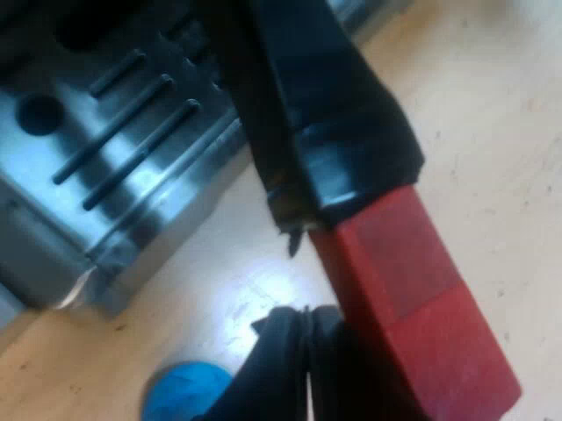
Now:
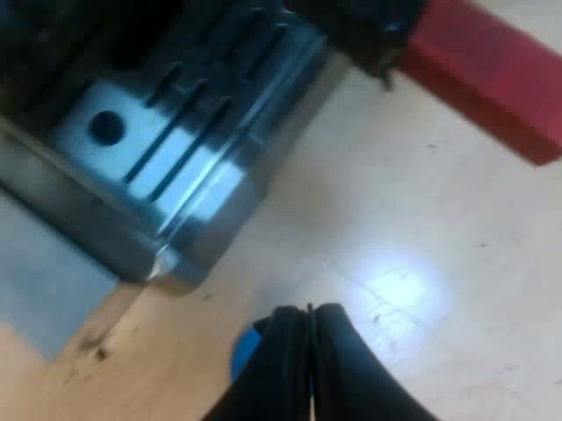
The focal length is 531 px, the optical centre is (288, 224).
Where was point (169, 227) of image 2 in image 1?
[101, 247]
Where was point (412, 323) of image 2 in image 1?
hidden
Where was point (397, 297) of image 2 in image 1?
hidden
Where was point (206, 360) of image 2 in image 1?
[108, 408]
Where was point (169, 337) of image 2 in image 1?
[66, 376]
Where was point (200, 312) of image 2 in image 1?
[109, 349]
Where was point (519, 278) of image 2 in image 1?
hidden
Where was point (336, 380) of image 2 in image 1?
on the gripper
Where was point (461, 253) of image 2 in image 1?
hidden
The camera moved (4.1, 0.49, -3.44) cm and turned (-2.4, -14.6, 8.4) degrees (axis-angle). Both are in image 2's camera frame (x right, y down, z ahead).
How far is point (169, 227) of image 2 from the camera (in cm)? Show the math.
Match in image 1: (101, 247)
Lens distortion: small
Corrected for the turn = (101, 247) rotated by (2.4, 14.6, -8.4) degrees = (247, 240)
Parallax in x = 247 − 169 = 78 px
Pixels from centre = 247 − 288 = -41 px
Depth = (focal length × move right − pixels from centre × move ahead) ÷ parallax = (531 × 4.1 − (-41) × (-3.44)) ÷ 78 = (2177.1 − 141.04) ÷ 78 = 2036.06 ÷ 78 = 26.1 cm
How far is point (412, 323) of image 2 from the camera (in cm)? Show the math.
Match in image 1: hidden, so can't triangulate
Depth ≈ 30.4 cm
